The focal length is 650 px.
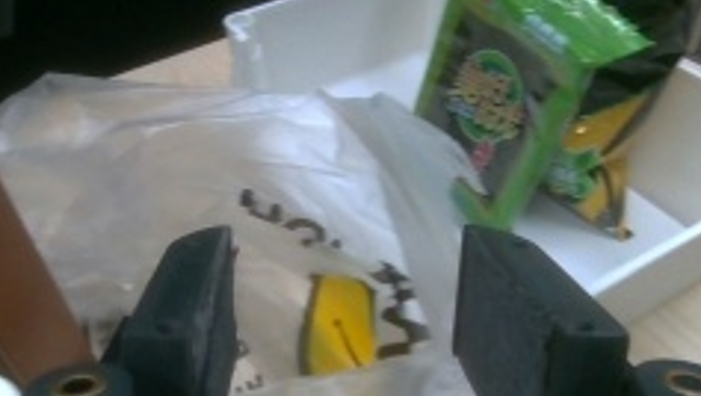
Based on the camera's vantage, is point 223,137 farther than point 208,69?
No

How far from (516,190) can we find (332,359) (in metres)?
0.130

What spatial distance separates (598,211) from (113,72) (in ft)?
4.071

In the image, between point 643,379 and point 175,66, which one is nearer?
point 643,379

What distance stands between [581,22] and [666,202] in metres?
0.156

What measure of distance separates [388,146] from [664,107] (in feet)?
0.760

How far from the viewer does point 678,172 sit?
39.4 cm

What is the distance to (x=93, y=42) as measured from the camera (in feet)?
4.334

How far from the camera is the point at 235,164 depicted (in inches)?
12.03

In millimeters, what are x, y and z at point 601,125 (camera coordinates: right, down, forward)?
(129, -37, 349)

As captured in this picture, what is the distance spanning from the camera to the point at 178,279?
0.083 metres

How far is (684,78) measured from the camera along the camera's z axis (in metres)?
0.376

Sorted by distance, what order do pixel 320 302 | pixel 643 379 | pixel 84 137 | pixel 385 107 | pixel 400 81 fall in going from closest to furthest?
pixel 643 379 < pixel 385 107 < pixel 84 137 < pixel 320 302 < pixel 400 81

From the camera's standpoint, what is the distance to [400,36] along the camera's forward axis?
20.38 inches

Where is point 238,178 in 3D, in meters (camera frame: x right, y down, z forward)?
(-0.055, -0.009, 0.310)

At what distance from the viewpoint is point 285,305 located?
34.2 cm

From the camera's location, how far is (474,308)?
9.6 cm

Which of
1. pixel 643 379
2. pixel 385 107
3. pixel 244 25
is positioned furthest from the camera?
pixel 244 25

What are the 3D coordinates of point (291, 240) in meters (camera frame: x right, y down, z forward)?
(-0.029, 0.021, 0.311)

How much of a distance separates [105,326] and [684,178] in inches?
13.42

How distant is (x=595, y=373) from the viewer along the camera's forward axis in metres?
0.074

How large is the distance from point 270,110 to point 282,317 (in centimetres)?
11.3

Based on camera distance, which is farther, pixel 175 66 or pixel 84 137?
pixel 175 66
